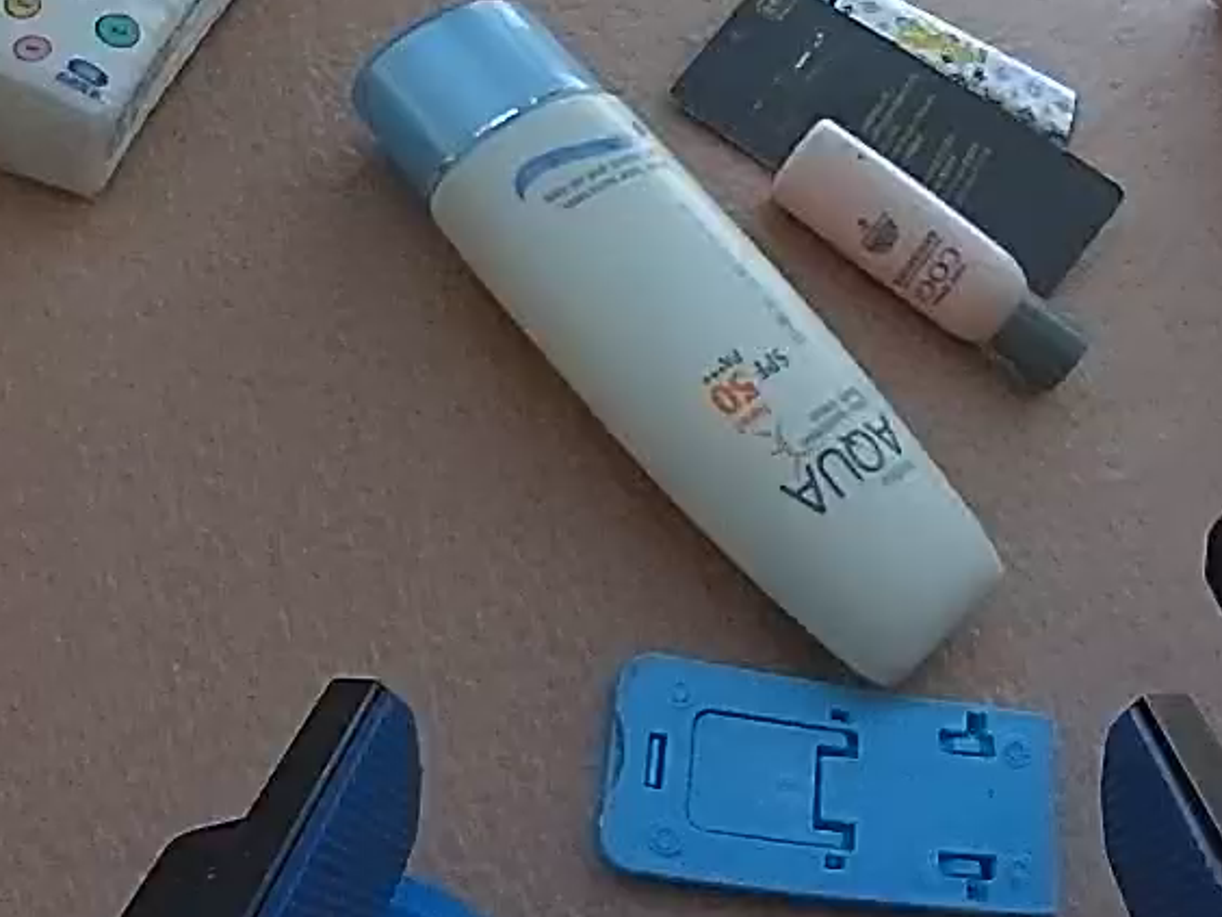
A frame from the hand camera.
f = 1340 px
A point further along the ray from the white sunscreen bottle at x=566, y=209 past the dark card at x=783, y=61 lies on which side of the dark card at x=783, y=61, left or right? right
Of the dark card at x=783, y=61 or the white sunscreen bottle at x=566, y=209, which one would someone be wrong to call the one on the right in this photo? the white sunscreen bottle
